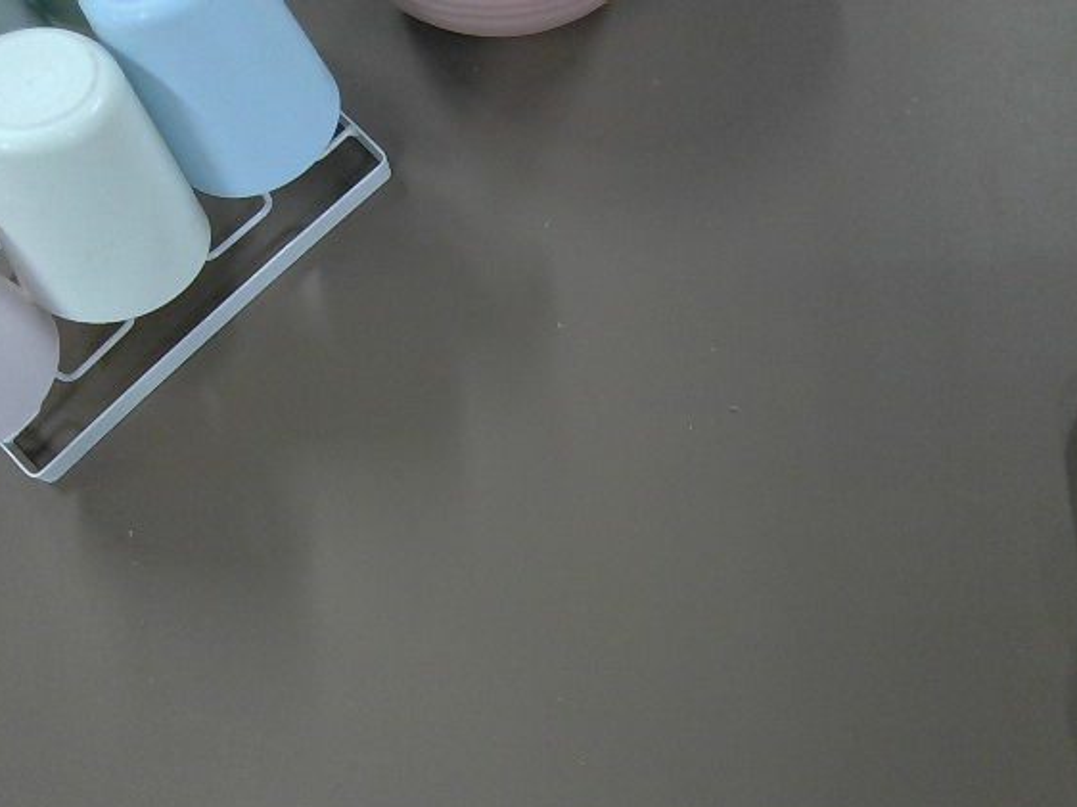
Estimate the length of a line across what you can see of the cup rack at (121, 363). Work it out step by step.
Real size ~ 23.1 cm
Opposite edges: (2, 450), (357, 127)
Apparent size = sqrt((357 - 2)**2 + (450 - 127)**2) = 480 px
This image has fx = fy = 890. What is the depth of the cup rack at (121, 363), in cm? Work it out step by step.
Distance = focal length * real size / apparent size = 890 * 23.1 / 480 = 42.8 cm
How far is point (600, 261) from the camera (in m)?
0.433
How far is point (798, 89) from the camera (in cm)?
44.7
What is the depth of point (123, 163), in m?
0.305
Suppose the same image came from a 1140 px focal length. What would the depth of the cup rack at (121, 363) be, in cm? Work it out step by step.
Distance = focal length * real size / apparent size = 1140 * 23.1 / 480 = 54.9 cm
